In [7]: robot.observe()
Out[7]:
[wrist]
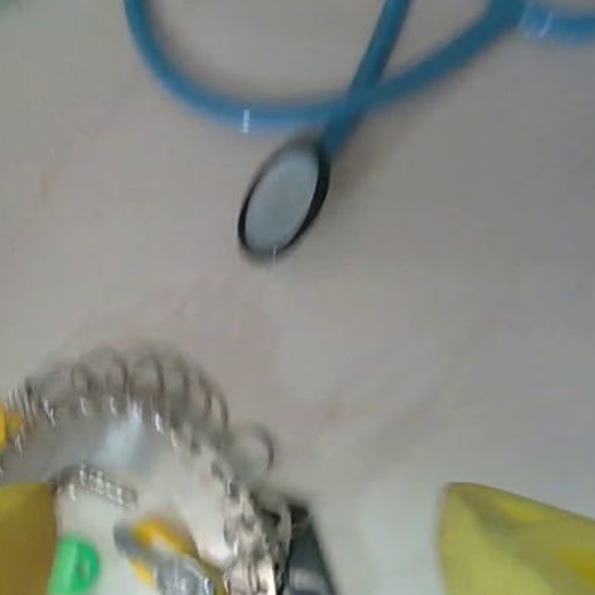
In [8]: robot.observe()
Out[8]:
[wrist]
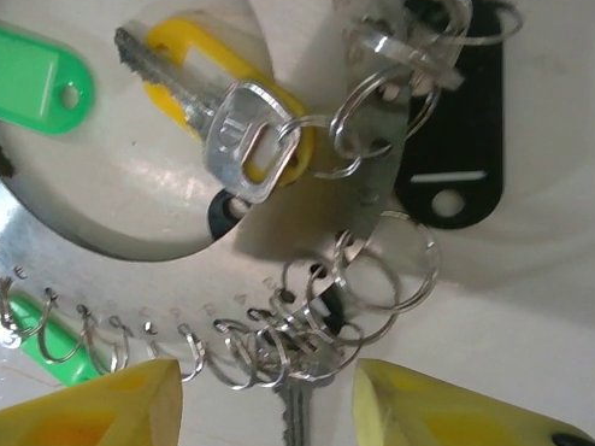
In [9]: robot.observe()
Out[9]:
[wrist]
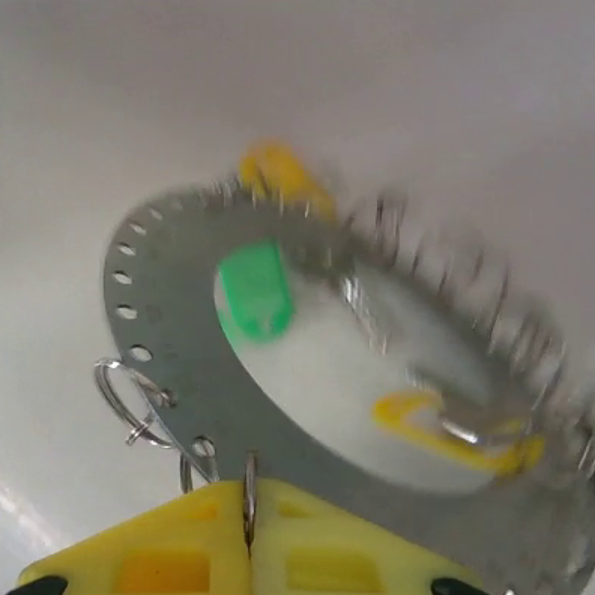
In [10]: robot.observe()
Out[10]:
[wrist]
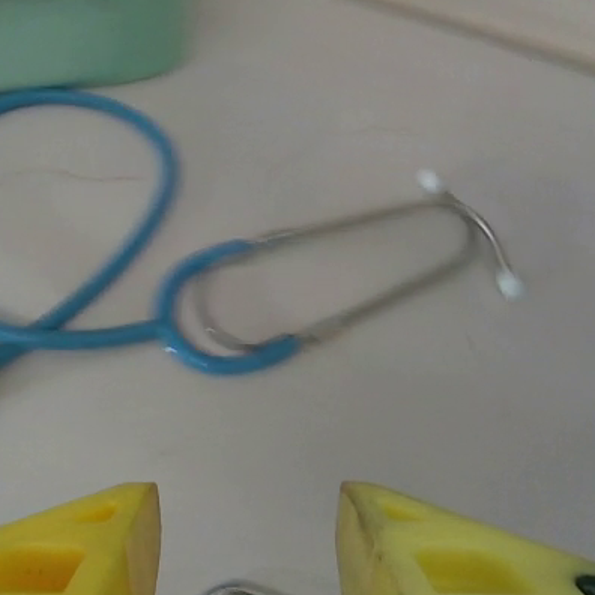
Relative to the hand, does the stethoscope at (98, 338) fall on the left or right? That's left.
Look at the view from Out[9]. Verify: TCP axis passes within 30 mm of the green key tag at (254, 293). yes
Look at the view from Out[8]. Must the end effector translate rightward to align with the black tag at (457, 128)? yes
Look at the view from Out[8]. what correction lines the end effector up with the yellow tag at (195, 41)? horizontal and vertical Translate 16 mm to the left and 59 mm up.
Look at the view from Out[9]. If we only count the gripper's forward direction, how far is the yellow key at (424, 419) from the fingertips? 91 mm ahead.
